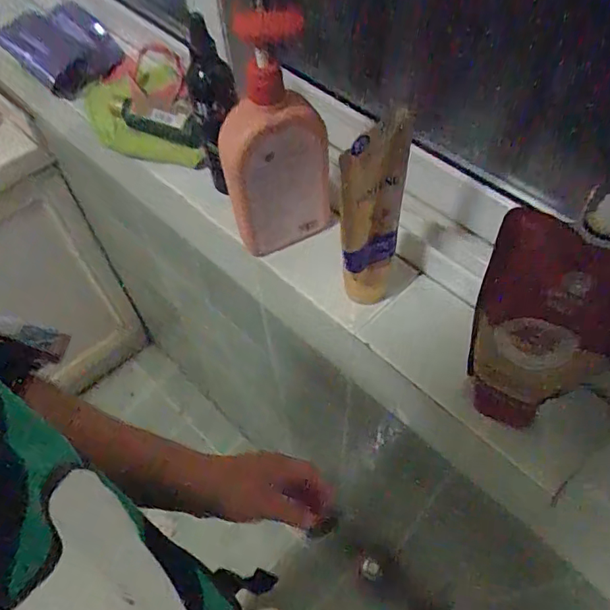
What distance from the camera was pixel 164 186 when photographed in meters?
0.65

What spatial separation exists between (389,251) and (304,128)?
129mm

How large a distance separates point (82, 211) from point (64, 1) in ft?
1.35

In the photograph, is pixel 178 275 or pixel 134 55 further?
pixel 178 275

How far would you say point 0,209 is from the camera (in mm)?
1061

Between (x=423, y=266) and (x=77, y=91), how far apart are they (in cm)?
51.4

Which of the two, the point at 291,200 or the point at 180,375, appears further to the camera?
the point at 180,375

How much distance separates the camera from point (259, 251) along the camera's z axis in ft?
1.89

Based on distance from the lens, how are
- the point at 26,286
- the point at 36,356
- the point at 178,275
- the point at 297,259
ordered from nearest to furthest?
the point at 36,356
the point at 297,259
the point at 178,275
the point at 26,286

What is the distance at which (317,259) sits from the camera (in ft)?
1.84

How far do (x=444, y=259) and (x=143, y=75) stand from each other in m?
0.47

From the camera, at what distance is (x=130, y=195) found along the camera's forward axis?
31.72 inches

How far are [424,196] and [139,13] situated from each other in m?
0.42

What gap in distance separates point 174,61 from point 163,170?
0.13m

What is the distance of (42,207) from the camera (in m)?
1.04

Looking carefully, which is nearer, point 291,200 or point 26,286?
point 291,200

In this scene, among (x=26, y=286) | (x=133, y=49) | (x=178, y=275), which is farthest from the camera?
(x=26, y=286)

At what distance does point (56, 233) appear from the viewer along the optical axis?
1076 millimetres

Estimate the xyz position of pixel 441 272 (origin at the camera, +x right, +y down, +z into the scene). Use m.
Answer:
(0.144, -0.033, 0.533)

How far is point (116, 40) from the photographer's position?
28.81 inches

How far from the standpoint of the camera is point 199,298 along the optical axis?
836 millimetres

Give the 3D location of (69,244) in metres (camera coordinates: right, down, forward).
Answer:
(-0.489, -0.124, 1.093)

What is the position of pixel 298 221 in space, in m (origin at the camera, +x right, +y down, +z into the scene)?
(-0.006, -0.087, 0.544)
